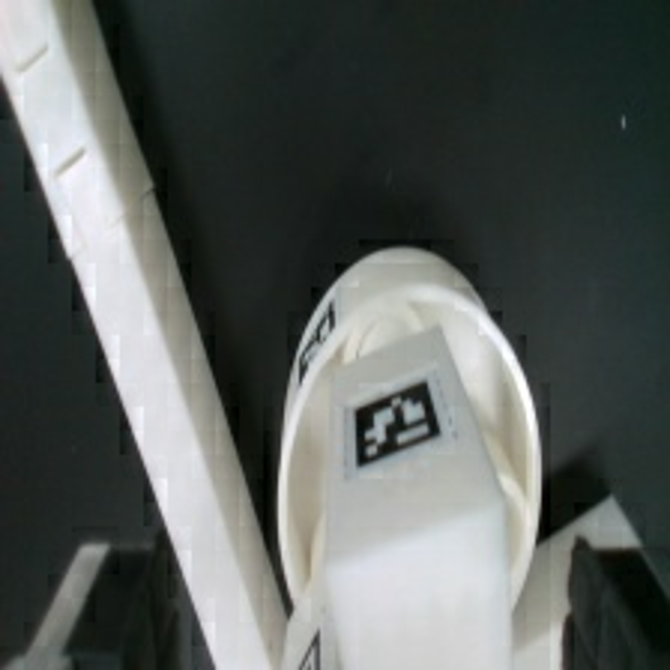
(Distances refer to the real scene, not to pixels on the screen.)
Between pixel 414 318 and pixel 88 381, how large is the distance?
5.41 inches

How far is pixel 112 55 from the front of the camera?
17.7 centimetres

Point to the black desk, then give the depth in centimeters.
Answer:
(539, 151), 18.9 centimeters

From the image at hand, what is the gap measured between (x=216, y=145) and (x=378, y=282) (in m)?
0.070

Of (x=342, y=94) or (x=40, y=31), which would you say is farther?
(x=342, y=94)

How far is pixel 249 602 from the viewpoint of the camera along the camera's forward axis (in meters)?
0.187

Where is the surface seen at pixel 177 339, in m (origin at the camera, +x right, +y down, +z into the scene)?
(-0.060, 0.002, 0.177)

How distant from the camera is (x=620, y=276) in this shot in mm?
200

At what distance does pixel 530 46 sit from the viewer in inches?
7.15

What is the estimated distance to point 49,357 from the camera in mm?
198

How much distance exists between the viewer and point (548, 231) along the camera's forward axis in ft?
0.640

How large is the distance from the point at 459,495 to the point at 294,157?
0.382 feet

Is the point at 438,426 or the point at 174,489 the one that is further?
the point at 174,489

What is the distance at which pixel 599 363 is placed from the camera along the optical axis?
8.13 inches

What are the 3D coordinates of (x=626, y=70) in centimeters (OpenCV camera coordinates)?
(11.2, -5.7, 18.4)

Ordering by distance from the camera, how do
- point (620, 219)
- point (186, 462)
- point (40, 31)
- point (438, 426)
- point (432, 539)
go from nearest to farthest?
point (432, 539) → point (438, 426) → point (40, 31) → point (186, 462) → point (620, 219)

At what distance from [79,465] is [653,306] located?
0.251 meters

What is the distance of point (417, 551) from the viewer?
91 millimetres

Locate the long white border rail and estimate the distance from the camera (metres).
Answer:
(136, 300), 0.163 metres
